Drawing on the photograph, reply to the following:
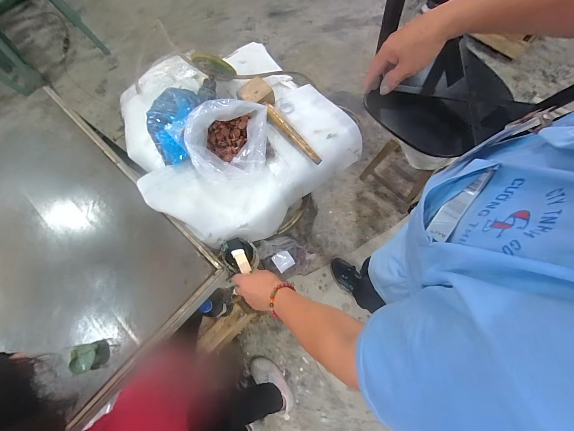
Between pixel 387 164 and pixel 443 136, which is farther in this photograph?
pixel 387 164

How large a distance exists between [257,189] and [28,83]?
6.477 ft

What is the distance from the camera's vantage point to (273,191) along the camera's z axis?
65.4 centimetres

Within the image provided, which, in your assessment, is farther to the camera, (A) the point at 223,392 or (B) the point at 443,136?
(A) the point at 223,392

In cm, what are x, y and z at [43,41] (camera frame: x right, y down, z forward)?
(-167.0, -119.1, 180.4)

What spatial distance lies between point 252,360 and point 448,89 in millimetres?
1255

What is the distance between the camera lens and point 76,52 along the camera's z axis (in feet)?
5.521

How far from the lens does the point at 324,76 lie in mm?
1592

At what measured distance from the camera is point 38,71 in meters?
1.702

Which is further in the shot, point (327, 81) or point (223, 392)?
point (327, 81)

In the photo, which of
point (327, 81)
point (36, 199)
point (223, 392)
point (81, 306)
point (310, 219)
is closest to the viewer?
point (81, 306)

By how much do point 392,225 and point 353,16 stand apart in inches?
56.02

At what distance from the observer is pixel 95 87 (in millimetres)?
1682

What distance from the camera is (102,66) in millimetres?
1690

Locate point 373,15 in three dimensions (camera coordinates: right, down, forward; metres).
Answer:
(0.558, -1.292, 1.703)

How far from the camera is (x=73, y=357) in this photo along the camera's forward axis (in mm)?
518

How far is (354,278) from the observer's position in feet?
3.895

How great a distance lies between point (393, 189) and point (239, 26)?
4.839 feet

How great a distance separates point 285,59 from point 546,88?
1475 mm

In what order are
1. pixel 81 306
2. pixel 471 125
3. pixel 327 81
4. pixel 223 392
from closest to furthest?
1. pixel 81 306
2. pixel 471 125
3. pixel 223 392
4. pixel 327 81

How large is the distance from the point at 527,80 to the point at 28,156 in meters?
2.236

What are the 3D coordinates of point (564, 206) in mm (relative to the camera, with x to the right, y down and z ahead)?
(166, -5, 158)

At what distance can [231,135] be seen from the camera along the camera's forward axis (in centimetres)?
64.6
